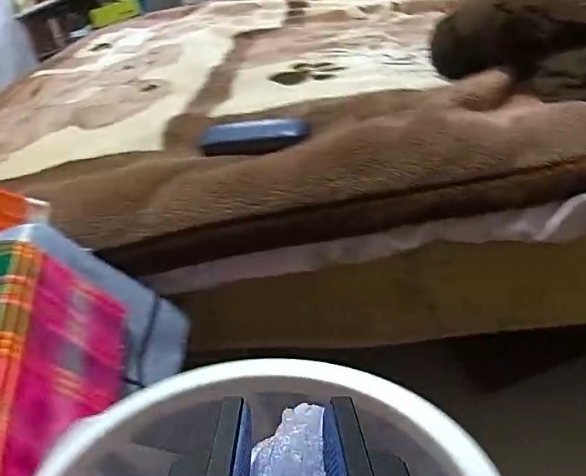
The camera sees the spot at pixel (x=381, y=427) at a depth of 23.4 cm.
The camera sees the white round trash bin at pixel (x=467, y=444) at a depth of 19.5 cm.
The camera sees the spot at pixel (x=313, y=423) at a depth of 11.5 cm.
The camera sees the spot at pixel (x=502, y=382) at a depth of 77.0 cm.
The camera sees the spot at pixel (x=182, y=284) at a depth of 56.3 cm.
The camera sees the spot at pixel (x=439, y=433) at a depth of 20.3 cm.
